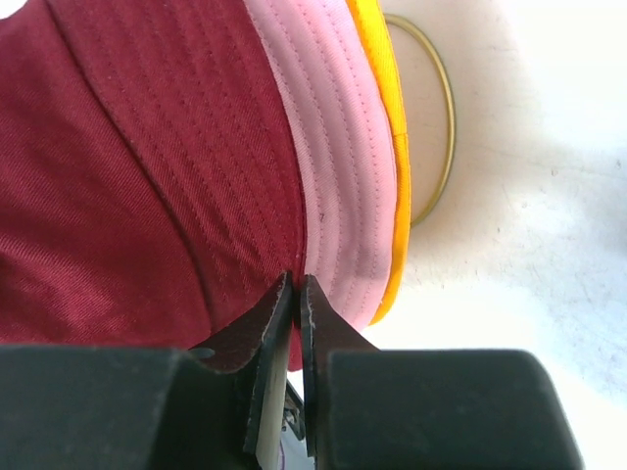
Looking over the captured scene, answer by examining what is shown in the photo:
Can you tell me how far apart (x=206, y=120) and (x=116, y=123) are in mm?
40

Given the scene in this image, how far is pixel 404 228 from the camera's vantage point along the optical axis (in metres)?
0.16

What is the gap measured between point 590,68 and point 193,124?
16.0 cm

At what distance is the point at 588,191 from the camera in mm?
157

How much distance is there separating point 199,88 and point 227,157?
31 mm

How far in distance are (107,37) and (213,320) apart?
13.4 cm

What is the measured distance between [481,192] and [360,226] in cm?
8.1

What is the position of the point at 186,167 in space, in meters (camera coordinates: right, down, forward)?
(-0.055, -0.031, 0.164)

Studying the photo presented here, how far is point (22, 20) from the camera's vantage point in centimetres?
16.7

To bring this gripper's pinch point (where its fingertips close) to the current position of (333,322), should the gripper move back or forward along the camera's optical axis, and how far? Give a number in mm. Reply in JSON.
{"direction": "back", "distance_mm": 55}

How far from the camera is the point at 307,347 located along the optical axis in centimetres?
8.0

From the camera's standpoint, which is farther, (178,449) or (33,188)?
(33,188)

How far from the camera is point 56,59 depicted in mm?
167

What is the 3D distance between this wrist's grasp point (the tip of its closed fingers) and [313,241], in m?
0.02

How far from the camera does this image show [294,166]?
15.8 cm

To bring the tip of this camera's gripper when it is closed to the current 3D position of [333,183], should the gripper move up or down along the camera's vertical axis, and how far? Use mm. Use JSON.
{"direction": "up", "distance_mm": 40}

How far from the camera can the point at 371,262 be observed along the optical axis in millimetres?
172

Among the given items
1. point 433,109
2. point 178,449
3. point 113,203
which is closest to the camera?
point 178,449

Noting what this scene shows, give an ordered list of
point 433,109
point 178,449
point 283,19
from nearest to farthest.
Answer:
point 178,449 → point 283,19 → point 433,109

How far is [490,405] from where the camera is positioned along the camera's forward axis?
0.099ft

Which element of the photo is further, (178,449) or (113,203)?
(113,203)

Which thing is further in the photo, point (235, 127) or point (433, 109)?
point (433, 109)

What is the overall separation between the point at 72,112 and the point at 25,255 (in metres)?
0.07

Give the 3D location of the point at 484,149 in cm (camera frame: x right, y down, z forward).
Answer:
(8.7, -4.7, 19.5)

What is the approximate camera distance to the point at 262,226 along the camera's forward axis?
16.6cm

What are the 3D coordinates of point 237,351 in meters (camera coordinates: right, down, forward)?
(-0.015, 0.022, 0.076)

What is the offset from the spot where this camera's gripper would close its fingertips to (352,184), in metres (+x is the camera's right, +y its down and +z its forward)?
(0.022, -0.040, 0.009)
